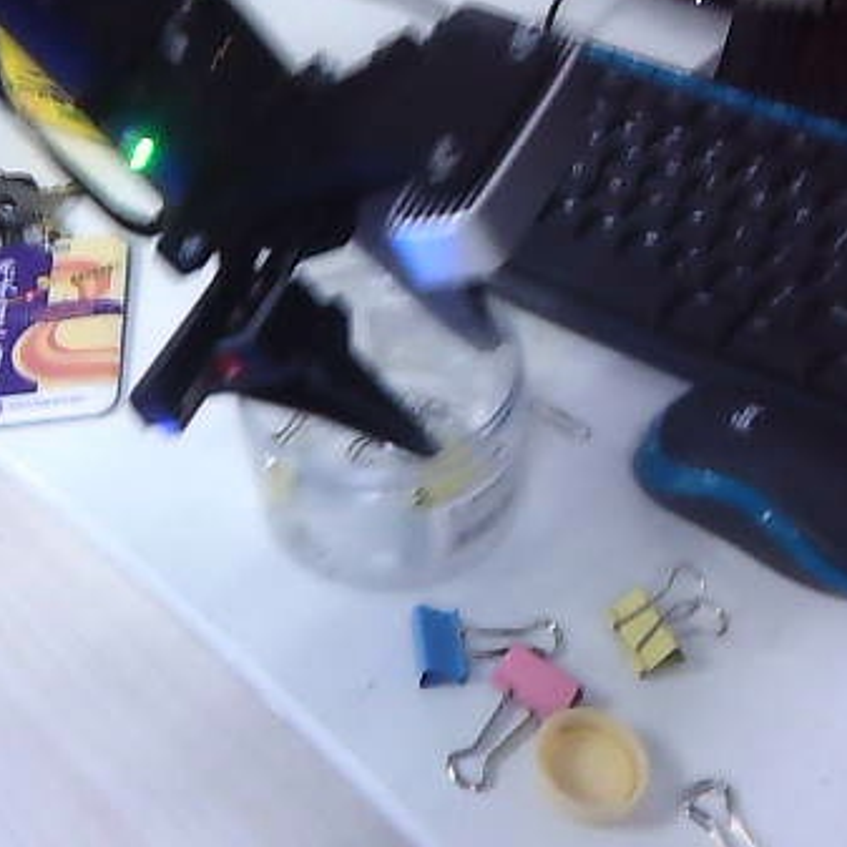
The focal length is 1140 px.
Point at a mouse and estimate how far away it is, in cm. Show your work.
Pixel: (782, 478)
Edge pixels: (753, 554), (833, 414)
Span in pixels = sqrt((833 - 753)^2 + (554 - 414)^2) = 161 px
True span ≈ 5.4 cm
Distance = focal length * true span / span in pixels = 1140 * 5.4 / 161 = 38.2 cm
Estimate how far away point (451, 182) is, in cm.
26.7
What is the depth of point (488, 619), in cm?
39.0
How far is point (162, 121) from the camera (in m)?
0.310
